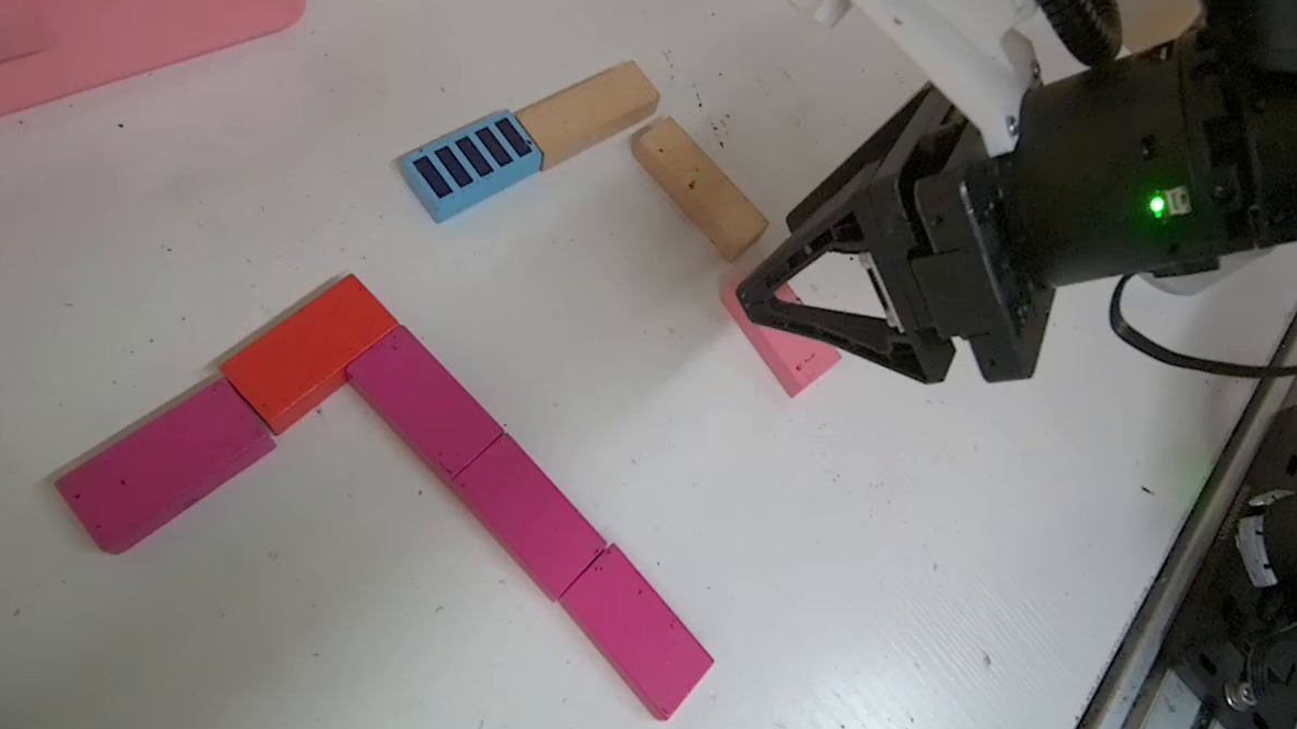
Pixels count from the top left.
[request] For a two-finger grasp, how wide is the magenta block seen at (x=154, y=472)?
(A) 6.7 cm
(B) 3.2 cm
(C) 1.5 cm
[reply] (B) 3.2 cm
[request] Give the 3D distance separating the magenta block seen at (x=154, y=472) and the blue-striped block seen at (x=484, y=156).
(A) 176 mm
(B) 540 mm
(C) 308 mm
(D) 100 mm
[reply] (A) 176 mm
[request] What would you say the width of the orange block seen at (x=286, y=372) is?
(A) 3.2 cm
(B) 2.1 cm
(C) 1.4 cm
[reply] (A) 3.2 cm
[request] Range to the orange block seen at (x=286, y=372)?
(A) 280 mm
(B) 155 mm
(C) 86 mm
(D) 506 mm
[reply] (A) 280 mm
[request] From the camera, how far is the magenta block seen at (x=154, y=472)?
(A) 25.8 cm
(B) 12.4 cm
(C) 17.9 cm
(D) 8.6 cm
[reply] (A) 25.8 cm
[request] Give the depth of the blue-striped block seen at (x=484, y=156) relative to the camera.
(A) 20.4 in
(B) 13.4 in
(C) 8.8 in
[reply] (B) 13.4 in
